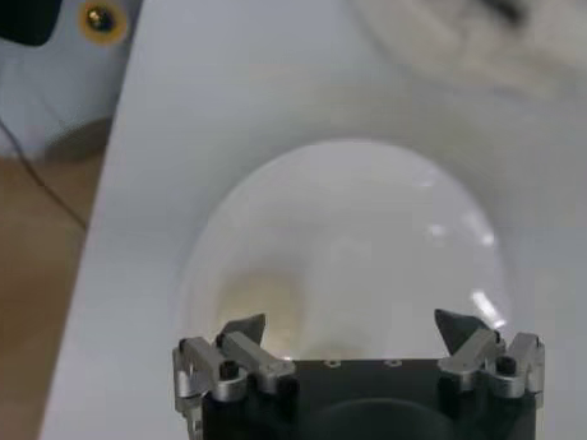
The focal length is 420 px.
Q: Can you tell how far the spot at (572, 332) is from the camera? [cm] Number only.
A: 43.3
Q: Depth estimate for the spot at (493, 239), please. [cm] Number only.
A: 38.7
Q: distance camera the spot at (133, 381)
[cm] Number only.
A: 37.5
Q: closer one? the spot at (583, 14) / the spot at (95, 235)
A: spot at (583, 14)
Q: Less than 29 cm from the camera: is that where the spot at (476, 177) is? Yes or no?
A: no
